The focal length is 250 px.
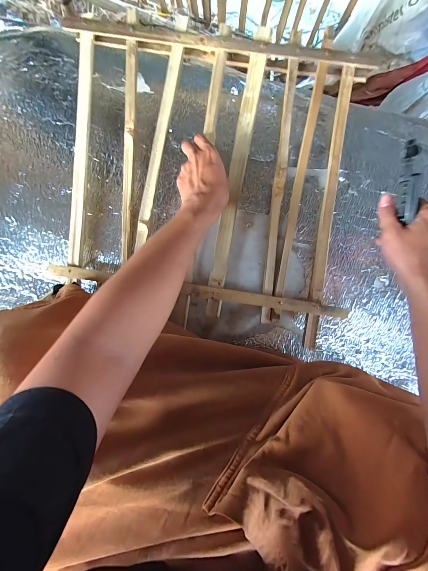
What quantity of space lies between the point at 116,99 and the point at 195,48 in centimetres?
16.3

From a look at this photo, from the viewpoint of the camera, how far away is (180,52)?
1.349 ft

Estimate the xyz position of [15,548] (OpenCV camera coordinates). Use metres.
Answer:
(-0.103, 0.136, 0.127)

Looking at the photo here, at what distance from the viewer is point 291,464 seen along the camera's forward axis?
0.923ft

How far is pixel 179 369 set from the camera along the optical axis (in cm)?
29.9

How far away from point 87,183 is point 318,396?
50.2 centimetres

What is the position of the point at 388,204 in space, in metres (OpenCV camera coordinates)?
(0.243, -0.112, 0.341)

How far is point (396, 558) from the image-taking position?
0.715 feet

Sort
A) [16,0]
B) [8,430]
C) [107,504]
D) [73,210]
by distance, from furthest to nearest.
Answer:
[16,0]
[73,210]
[107,504]
[8,430]

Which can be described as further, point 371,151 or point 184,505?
point 371,151

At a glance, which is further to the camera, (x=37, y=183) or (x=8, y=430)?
(x=37, y=183)

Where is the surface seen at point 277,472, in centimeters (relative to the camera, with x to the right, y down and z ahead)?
(6.8, 20.2, 26.6)

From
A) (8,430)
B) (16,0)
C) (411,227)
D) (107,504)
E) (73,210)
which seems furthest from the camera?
(16,0)

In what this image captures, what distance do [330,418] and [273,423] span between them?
0.071m

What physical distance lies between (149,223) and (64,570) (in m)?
0.440

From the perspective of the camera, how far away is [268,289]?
44.1 centimetres

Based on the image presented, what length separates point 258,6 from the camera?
45.80 inches

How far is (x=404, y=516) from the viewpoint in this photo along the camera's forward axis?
0.223 metres

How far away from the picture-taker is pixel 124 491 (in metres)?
0.261

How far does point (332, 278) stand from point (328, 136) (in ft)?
0.858

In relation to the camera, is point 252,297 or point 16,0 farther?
point 16,0

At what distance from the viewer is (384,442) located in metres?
0.266

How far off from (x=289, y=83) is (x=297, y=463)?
1.879ft
